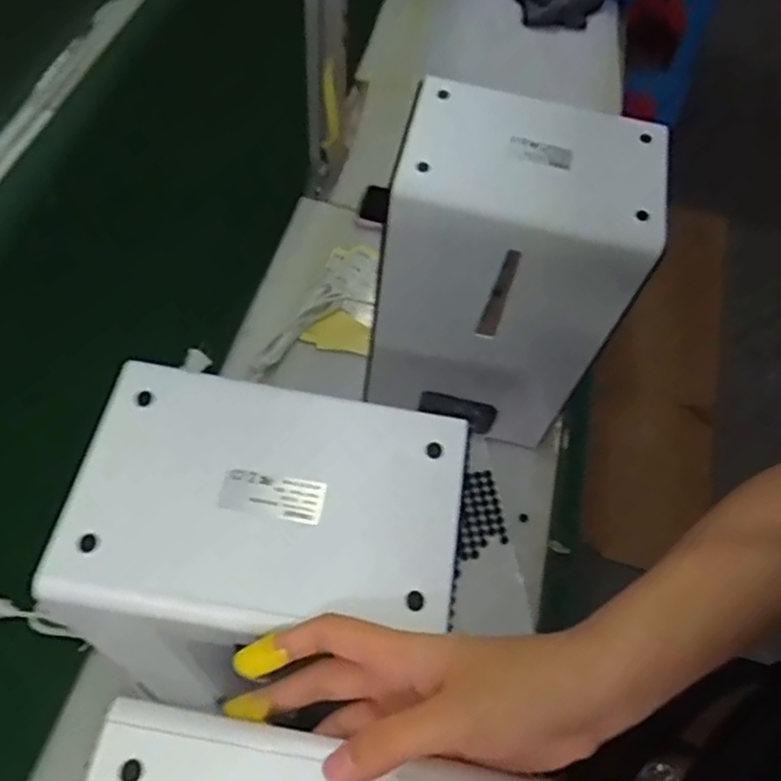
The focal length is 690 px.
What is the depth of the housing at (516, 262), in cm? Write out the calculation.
Endpoints: (560, 104), (491, 439)
Real span ≈ 32.6 cm
Span in the image = √((560 - 491)² + (439 - 104)²) = 342 px
Distance = focal length × real span / span in the image = 690 × 32.6 / 342 = 65.8 cm
